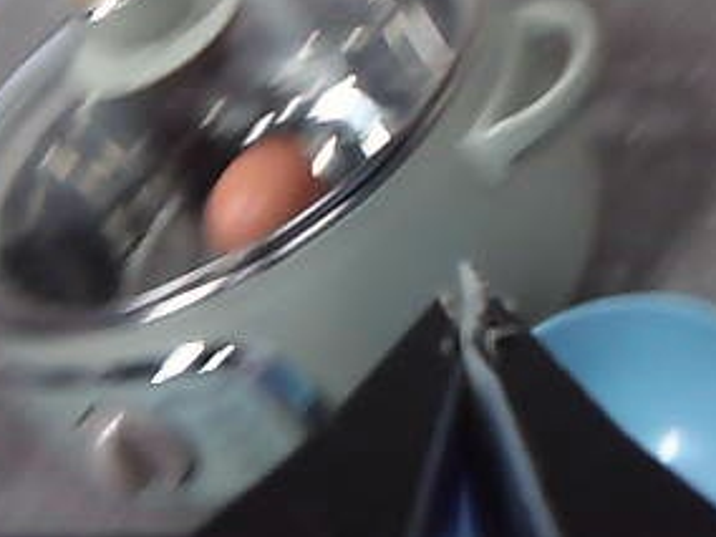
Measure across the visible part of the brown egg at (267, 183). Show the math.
Actual span ≈ 5.1 cm
Opposite edges: (204, 228), (305, 157)
Span in pixels = √((305 - 204)² + (228 - 157)²) = 123 px
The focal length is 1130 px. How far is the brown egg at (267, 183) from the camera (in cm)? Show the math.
Depth = focal length × actual span / span in pixels = 1130 × 5.1 / 123 = 46.9 cm
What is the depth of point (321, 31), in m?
0.518
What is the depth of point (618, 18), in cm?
59.7
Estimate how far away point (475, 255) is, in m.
0.390
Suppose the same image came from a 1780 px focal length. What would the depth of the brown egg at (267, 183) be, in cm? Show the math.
Depth = focal length × actual span / span in pixels = 1780 × 5.1 / 123 = 73.8 cm
